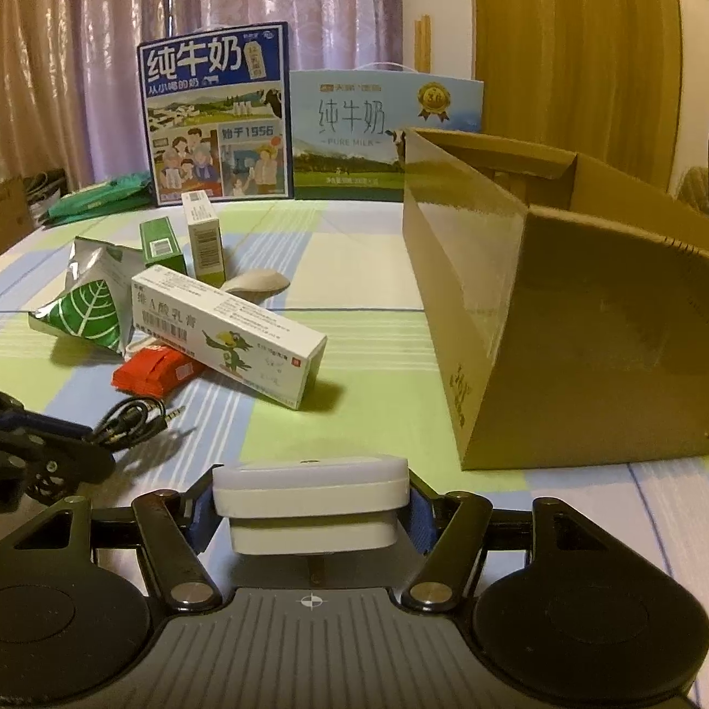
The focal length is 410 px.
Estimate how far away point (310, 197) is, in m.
0.563
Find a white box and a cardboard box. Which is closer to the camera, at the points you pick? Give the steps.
White box: at (204, 230), depth ≈ 29.5 cm
Cardboard box: at (264, 350), depth ≈ 21.5 cm
Compare the depths: 21.5 < 29.5
Answer: cardboard box
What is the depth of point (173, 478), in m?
0.193
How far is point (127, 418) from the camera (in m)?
0.190
